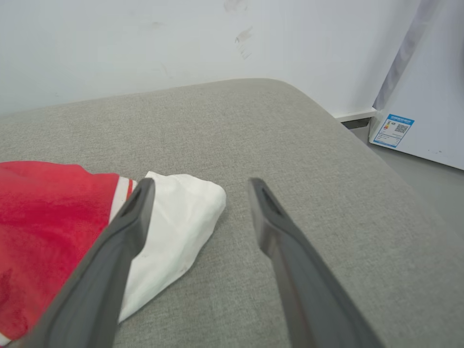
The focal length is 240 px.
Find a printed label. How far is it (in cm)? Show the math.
Position in the image: (392, 132)
Endpoints: (384, 144), (401, 117)
Span in pixels = √((401 − 384)² + (144 − 117)²) = 32 px
Real span ≈ 9.2 cm
Distance = focal length × real span ÷ span in pixels = 240 × 9.2 ÷ 32 = 69.0 cm
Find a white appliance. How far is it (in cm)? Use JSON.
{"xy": [439, 122], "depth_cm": 62.2}
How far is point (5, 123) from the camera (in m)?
0.361
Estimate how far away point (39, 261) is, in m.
0.165
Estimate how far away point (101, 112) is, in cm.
36.8
